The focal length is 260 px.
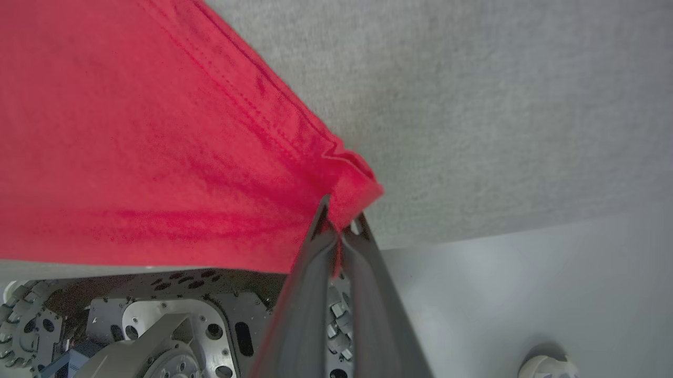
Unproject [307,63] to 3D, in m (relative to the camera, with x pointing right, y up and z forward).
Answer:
(-0.012, 0.051, 0.106)

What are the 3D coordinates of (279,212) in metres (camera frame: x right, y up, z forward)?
(-0.027, -0.013, 0.125)

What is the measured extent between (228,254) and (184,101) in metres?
0.077

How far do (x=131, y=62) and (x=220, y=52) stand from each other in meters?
0.043

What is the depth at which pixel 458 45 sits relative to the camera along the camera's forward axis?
0.100 meters

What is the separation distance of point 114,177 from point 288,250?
9.6cm

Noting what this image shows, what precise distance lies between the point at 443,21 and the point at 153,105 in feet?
0.428

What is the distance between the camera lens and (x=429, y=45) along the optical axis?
10.0cm

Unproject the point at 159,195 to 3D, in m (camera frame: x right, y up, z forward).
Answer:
(-0.089, -0.005, 0.129)

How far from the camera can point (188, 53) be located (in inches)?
4.29

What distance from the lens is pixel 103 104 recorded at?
11.9 centimetres

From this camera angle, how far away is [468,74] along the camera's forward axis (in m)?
0.101

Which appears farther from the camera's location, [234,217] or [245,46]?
[234,217]

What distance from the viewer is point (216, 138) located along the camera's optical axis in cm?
11.7

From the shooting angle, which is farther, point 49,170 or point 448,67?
point 49,170

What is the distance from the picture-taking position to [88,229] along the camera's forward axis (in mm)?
138

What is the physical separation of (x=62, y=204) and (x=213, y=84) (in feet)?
0.378

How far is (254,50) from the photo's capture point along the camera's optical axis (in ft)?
0.354

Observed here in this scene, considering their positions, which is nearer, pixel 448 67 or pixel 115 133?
pixel 448 67

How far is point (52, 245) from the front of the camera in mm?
140
